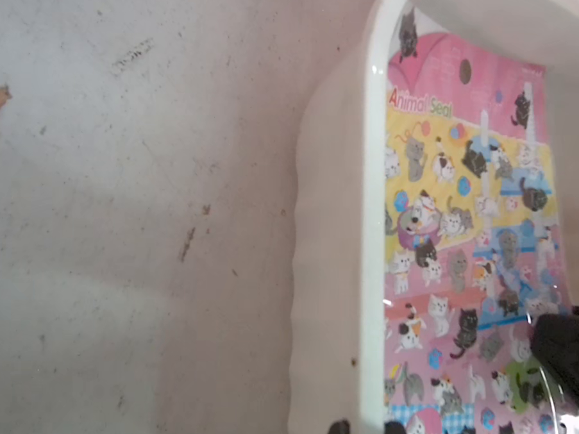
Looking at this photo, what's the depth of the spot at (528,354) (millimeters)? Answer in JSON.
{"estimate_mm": 159}

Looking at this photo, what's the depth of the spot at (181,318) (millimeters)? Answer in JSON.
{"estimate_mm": 134}

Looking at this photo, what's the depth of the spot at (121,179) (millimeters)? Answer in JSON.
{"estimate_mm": 130}

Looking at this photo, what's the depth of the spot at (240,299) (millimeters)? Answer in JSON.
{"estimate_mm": 141}

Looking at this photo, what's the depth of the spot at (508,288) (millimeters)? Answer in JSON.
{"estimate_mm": 157}

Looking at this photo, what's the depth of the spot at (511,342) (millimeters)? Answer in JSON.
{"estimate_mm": 156}

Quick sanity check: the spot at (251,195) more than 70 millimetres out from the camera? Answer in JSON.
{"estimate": true}

